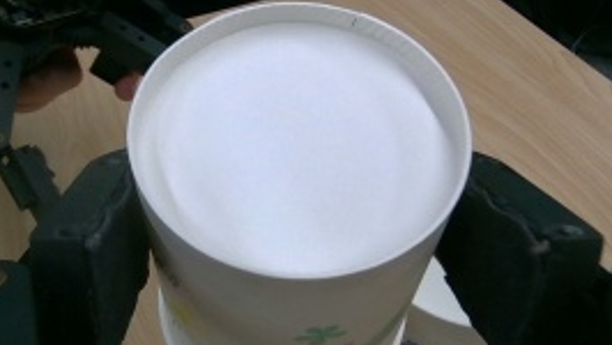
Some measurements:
Straight-line distance, the point at <86, 341> to the point at <263, 180> (centimeters)? Return JSON.
=> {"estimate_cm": 3.5}
I want to know how far the point at <479, 118> is from the point at <31, 155>. Report lengths in centimeters. Return JSON.
=> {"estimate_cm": 36.7}
how far apart the point at <208, 37> and the point at <376, 127>
Report lengths in centimeters. Return JSON.
=> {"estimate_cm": 3.5}
When you look at this photo, can you tell me which of the two, the point at <339, 90> or the point at <86, 341>, is positioned farther away from the camera that took it? Return JSON.
=> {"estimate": "point at <339, 90>"}
